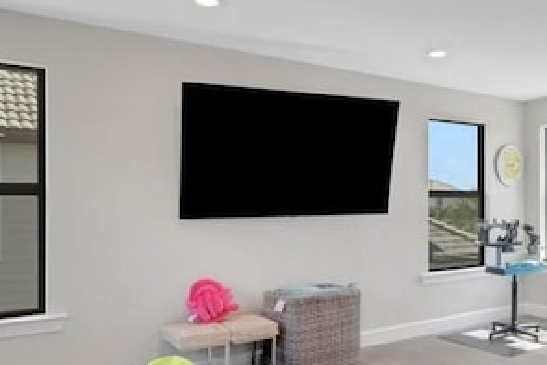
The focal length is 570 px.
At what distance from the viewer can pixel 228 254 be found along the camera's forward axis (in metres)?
4.41

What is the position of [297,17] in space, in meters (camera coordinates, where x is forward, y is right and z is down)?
(3.65, 0.17, -1.01)

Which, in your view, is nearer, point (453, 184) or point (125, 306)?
point (125, 306)

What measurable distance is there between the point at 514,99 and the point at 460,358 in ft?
9.93

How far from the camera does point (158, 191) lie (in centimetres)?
417

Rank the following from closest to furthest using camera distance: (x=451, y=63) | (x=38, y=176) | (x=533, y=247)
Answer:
(x=38, y=176) < (x=451, y=63) < (x=533, y=247)

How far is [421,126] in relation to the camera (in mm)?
5319

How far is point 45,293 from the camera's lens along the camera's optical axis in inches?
151

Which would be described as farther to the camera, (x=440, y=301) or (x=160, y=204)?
(x=440, y=301)

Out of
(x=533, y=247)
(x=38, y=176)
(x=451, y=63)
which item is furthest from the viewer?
(x=533, y=247)

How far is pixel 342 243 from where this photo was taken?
487 cm

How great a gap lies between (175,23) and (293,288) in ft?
6.88

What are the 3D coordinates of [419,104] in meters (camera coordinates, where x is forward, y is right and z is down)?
(5.32, 1.40, -0.74)

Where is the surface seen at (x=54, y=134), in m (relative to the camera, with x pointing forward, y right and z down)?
(3.89, -1.30, -0.28)

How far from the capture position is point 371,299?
498cm

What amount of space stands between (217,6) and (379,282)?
2.73 metres

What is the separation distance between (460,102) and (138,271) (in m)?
3.46

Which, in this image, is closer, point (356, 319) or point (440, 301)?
point (356, 319)

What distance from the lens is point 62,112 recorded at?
3.91m

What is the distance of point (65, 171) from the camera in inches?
154

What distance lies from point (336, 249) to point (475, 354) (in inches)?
58.1

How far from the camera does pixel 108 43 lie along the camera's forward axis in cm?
406

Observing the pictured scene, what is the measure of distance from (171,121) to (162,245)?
0.86 m
